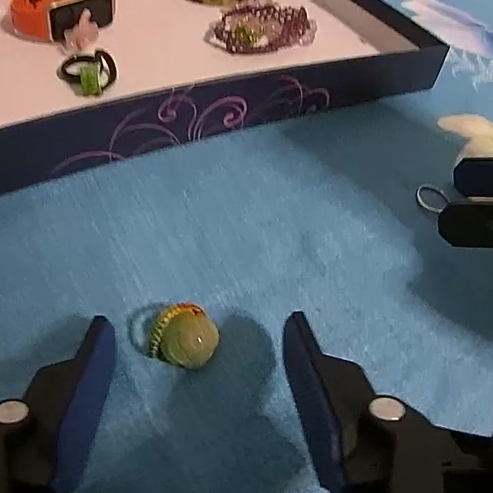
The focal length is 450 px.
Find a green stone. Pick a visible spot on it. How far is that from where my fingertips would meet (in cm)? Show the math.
Where the fingertips would meet: pixel (197, 328), depth ~ 13.1 cm
Green stone: pixel (188, 345), depth ~ 12.0 cm
Forward = object depth - fingertip depth = 12.0 - 13.1 = -1.1 cm
Right of the fingertips ~ -0.3 cm
Down from the fingertips ~ 0.2 cm
Total distance = sqrt(forward**2 + right**2 + down**2) = sqrt((-1.1)**2 + (-0.3)**2 + 0.2**2) = 1.2 cm
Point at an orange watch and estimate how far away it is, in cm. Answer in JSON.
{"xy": [43, 10], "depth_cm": 21.7}
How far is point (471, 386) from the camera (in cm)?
12.3
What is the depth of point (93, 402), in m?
0.09
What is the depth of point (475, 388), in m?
0.12
